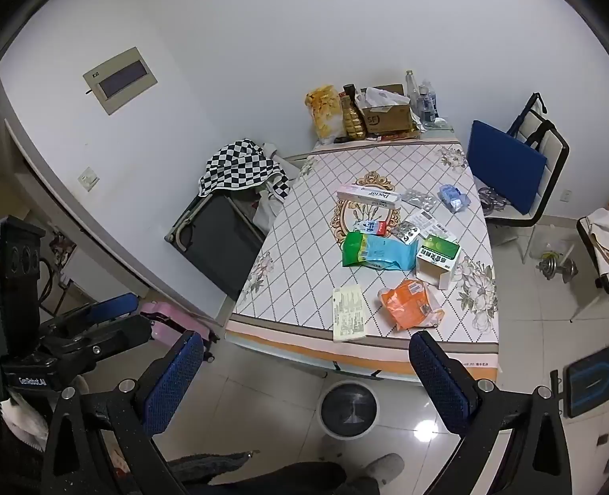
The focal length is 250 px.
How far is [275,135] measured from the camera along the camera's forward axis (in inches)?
53.58

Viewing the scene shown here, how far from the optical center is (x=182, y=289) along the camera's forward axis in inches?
49.98

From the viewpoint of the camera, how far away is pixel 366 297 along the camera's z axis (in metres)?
0.540

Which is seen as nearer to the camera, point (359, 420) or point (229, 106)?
point (359, 420)

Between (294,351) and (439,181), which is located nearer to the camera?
(294,351)

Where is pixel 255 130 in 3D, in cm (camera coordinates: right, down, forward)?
(-29.7, -71.9, 136.1)

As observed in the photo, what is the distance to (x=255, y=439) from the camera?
0.957m

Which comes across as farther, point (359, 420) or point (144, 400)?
point (359, 420)

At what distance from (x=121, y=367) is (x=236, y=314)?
201.9cm

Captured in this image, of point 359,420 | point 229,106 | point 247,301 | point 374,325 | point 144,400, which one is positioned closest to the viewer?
point 144,400

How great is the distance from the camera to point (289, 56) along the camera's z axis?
0.918 meters

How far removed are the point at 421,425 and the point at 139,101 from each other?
208.0cm

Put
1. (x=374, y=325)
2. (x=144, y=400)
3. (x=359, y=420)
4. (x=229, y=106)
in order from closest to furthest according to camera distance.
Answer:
(x=144, y=400), (x=374, y=325), (x=359, y=420), (x=229, y=106)

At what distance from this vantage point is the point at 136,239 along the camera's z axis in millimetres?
1009

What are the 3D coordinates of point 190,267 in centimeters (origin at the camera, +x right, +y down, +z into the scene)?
(-66.3, 10.8, 131.0)

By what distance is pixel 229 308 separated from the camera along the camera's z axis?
1561mm

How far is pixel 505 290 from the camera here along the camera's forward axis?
0.994 meters

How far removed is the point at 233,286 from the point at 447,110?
1549mm

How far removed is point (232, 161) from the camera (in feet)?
4.400

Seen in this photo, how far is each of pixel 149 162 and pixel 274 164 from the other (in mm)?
709

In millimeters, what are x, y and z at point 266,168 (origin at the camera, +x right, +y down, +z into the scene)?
(-216, -458, 1354)

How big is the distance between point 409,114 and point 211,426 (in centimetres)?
185.5

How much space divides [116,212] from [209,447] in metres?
1.359
